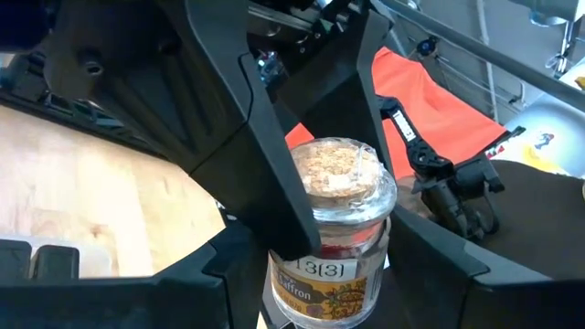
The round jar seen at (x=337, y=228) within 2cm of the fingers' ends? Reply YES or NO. NO
